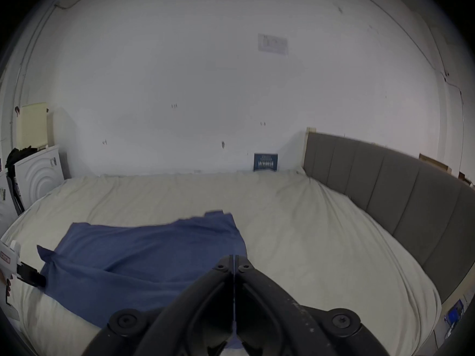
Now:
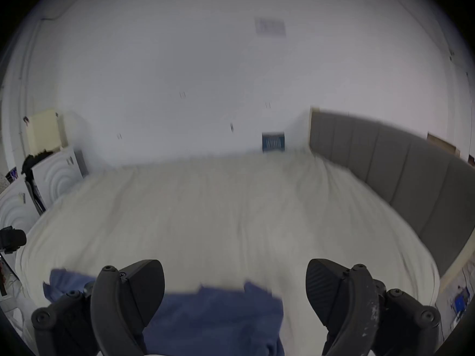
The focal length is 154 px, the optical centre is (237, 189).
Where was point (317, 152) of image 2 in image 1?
[312, 176]
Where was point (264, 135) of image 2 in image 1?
[256, 154]
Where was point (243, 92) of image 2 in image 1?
[238, 108]
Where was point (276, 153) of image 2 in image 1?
[267, 172]
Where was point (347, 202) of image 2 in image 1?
[348, 235]
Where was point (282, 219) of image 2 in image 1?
[277, 257]
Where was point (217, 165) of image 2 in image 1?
[204, 185]
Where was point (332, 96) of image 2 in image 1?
[329, 117]
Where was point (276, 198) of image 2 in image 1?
[270, 230]
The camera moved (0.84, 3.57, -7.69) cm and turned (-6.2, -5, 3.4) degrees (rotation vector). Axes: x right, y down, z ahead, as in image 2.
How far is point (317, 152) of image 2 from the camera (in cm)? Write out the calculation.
In image 1: (312, 176)
Lens distortion: too large to triangulate
Estimated depth: about 91.2 cm
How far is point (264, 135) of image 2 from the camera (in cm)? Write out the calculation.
In image 1: (256, 154)
Lens distortion: small
Corrected for the turn = (256, 154) rotated by (6.2, 5, -3.4) degrees = (268, 134)
Disparity in x = 268 - 264 = 4 px, too small to triangulate
Estimated depth: about 110.7 cm
